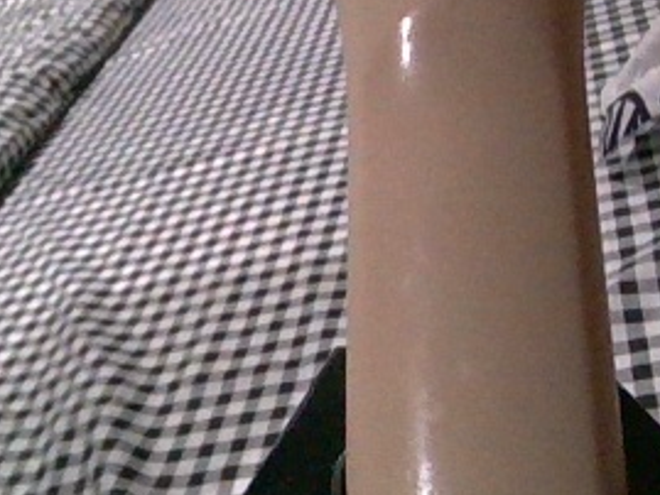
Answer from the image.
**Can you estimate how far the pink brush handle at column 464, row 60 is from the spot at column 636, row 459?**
approximately 1.5 inches

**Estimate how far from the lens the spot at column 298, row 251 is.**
approximately 29.4 inches

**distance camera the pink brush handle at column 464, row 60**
approximately 3.4 inches

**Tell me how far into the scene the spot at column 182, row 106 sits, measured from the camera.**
approximately 42.8 inches

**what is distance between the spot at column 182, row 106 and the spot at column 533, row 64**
approximately 40.3 inches

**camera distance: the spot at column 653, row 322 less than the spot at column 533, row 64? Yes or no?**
no

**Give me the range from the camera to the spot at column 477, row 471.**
approximately 2.9 inches

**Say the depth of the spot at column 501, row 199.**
approximately 3.2 inches

